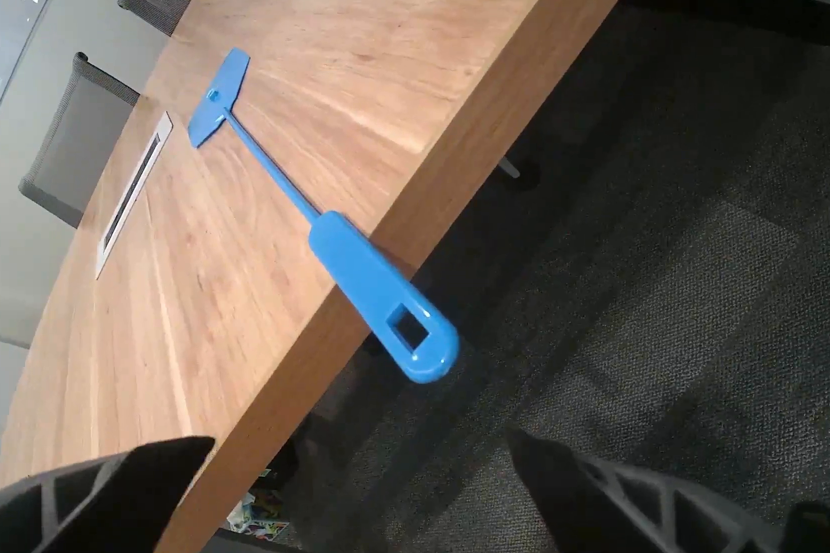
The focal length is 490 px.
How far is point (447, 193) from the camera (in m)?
0.205
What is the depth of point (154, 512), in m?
0.091
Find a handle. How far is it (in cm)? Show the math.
Location: (381, 294)
Endpoints: (360, 313), (403, 277)
Size in the image = sqrt((403 - 360)^2 + (313 - 277)^2) = 56 px
Physical size ≈ 2.1 cm
Distance from the camera = focal length * physical size / size in the image = 490 * 2.1 / 56 = 18.4 cm
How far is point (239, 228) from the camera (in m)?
0.319
